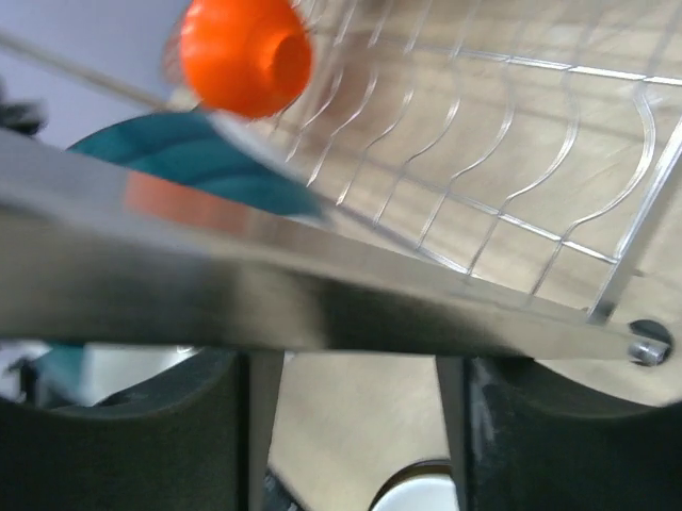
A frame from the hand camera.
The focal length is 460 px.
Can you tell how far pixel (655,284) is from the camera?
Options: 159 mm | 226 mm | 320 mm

226 mm

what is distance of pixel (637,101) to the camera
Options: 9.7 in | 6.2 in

9.7 in

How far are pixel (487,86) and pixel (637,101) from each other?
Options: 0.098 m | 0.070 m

0.098 m

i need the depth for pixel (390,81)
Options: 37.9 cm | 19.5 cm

37.9 cm

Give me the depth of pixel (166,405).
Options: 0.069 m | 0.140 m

0.069 m

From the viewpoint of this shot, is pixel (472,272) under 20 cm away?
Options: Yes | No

No

